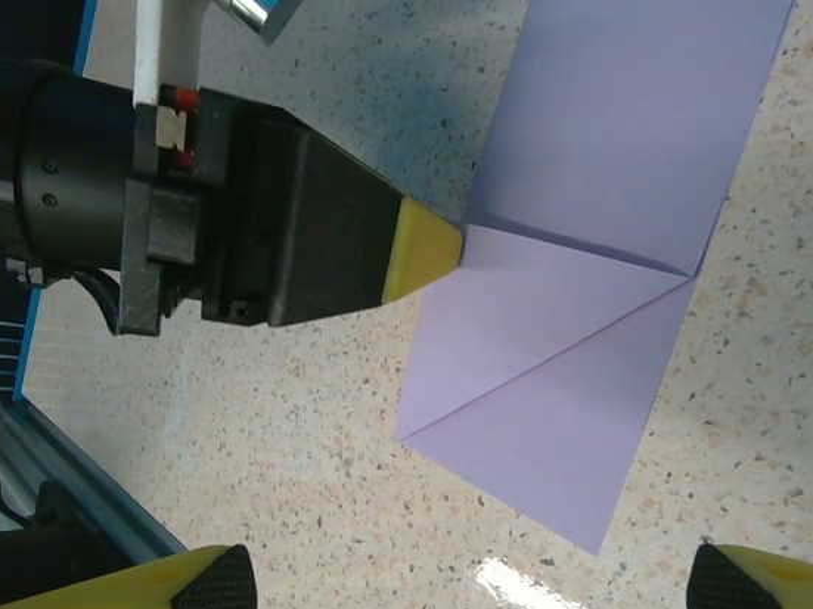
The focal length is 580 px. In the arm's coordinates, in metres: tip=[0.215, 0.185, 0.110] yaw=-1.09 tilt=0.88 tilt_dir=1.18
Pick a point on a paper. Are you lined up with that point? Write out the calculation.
Paper: at (616, 192)
Going straight down, the gripper lands at: (682, 518)
Offset right in the picture ≈ -0.015 m
Offset up in the picture ≈ 0.108 m
Picture right, in the arm's axes = (cos(yaw), sin(yaw)) = (cos(-1.09), sin(-1.09)) = (0.462, -0.887)
Picture up, in the arm's axes = (-sin(yaw), cos(yaw)) = (0.887, 0.462)
Move = offset right × picture right + offset up × picture up = -0.015 × (0.462, -0.887) + 0.108 × (0.887, 0.462) = (0.089, 0.063) m
New position = tip + move = (0.215, 0.185) + (0.089, 0.063) = (0.304, 0.248) m
Length of the move = √(0.089² + 0.063²) = 0.109 m
Lined up (within 0.02 m)? 0.109 ≥ 0.02, so no
